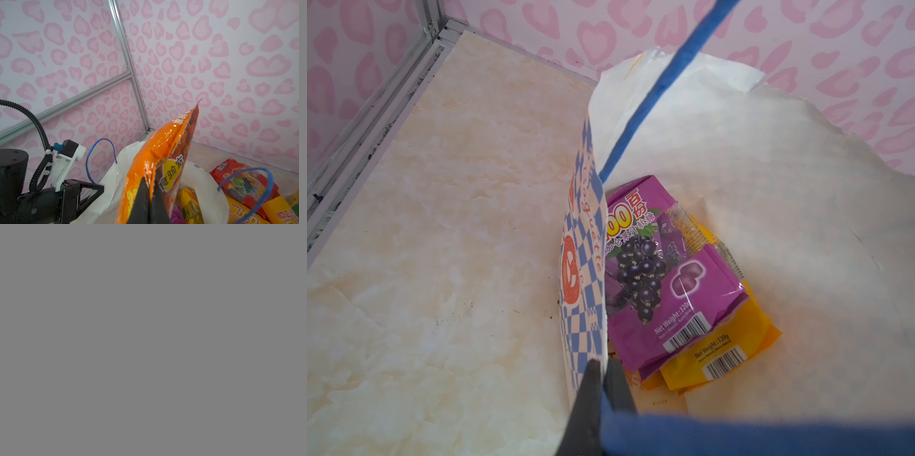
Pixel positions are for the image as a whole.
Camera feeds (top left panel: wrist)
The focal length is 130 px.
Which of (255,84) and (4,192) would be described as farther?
(255,84)

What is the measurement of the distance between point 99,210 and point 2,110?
1.443 feet

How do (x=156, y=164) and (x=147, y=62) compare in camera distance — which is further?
(x=147, y=62)

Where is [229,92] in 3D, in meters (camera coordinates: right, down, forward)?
(0.312, -0.073, 0.499)

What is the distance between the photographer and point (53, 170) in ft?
0.826

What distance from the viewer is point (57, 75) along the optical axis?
503 mm

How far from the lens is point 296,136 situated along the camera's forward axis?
0.427 metres

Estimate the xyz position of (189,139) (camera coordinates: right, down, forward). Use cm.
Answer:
(3.4, 2.2, 10.8)

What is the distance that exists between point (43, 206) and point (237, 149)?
69.9 cm

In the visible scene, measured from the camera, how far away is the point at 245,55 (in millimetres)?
419

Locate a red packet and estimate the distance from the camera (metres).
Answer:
(241, 178), 0.440 metres

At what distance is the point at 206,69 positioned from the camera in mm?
512

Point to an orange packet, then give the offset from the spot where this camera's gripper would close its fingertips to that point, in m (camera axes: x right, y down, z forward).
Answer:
(163, 147), offset (0.013, -0.026, 0.001)

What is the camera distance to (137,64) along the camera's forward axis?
72.5 cm

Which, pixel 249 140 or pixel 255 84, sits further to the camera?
pixel 249 140

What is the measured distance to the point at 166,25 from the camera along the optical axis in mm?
529

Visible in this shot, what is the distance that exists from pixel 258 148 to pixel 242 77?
0.974 ft

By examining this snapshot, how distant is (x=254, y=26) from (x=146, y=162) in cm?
50.6

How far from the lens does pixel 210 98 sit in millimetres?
555
